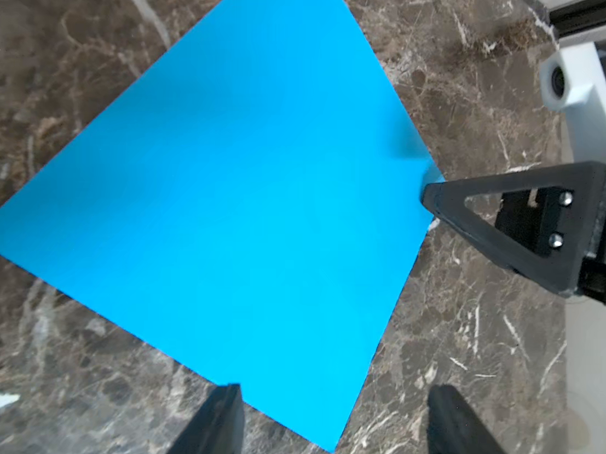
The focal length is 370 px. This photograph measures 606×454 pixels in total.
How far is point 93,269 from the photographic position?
0.139m

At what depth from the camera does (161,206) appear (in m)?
0.152

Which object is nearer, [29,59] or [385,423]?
[29,59]

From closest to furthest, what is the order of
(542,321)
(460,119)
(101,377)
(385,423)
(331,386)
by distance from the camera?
(101,377)
(331,386)
(385,423)
(460,119)
(542,321)

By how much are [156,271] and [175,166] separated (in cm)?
4.0

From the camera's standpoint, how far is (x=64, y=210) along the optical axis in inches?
5.24

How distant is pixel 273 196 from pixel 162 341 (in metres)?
0.075

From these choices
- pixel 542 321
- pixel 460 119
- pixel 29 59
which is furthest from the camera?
pixel 542 321

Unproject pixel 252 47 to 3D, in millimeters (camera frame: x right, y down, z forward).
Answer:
(-24, -80, 171)

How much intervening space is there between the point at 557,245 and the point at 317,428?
0.151m

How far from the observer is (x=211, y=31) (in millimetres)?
159

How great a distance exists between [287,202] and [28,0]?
12.0cm

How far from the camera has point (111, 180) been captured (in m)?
0.141

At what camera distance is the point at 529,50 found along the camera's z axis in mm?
370

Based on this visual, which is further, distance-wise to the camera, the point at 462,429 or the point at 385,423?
the point at 385,423

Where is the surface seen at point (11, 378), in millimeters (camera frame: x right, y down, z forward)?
(-92, 44, 129)

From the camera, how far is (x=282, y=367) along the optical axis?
19.2 centimetres

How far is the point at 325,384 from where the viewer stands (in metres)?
0.210

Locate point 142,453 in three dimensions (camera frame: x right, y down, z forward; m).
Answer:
(-0.061, 0.081, 0.155)

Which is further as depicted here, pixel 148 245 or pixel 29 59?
pixel 148 245

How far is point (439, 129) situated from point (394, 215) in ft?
0.266

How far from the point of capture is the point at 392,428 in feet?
0.812

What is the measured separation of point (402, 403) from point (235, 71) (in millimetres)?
222
